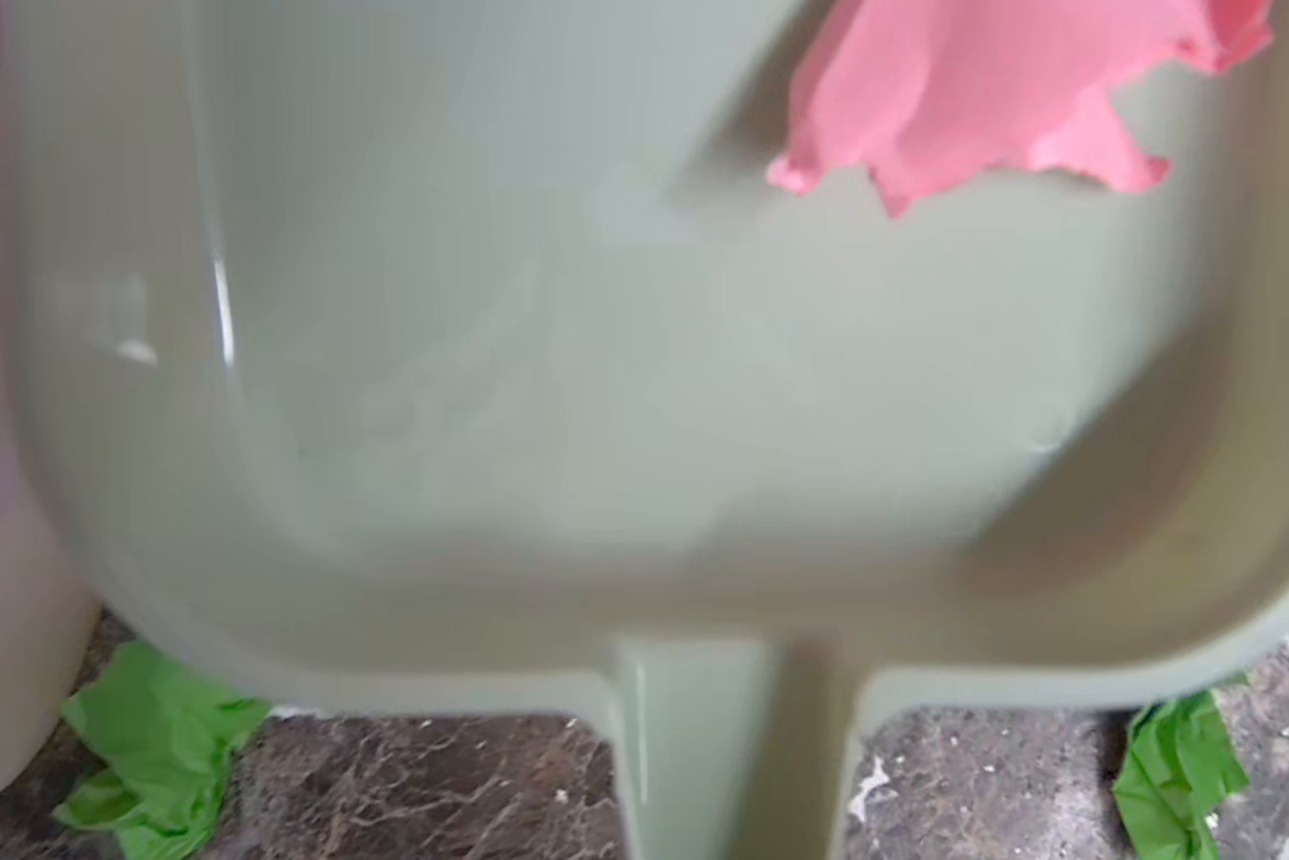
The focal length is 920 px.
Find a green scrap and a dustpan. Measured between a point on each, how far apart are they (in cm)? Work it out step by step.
Green scrap: at (152, 716), depth: about 29.9 cm
Dustpan: at (497, 416), depth: about 9.8 cm
Gap across the image: about 18.8 cm
Depth gap = 29.9 - 9.8 = 20.1 cm
Total distance = sqrt(gap across the image^2 + depth gap^2) = sqrt(18.8^2 + 20.1^2) = 27.5 cm
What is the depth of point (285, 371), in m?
0.10
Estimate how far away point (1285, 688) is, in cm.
29.5
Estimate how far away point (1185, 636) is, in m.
0.08
